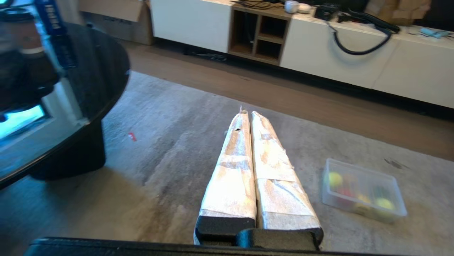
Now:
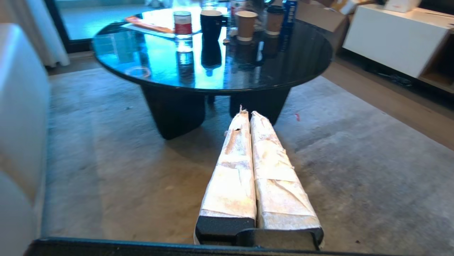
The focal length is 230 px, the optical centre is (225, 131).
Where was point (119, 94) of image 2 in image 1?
hidden
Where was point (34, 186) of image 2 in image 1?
out of view
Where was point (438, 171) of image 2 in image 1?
[382, 164]
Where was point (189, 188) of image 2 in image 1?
[136, 193]
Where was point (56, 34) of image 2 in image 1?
out of view
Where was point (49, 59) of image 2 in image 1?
out of view
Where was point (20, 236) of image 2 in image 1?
out of view
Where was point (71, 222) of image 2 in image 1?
out of view
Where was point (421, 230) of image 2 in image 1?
[364, 221]
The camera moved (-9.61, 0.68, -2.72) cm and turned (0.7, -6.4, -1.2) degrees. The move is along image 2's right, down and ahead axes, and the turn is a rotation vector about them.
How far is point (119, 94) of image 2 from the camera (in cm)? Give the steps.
Same point in image 1: hidden, so can't triangulate
Estimated depth ~ 134.8 cm
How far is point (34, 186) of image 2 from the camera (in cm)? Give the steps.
Same point in image 1: out of view, so can't triangulate
Estimated depth ~ 66.6 cm
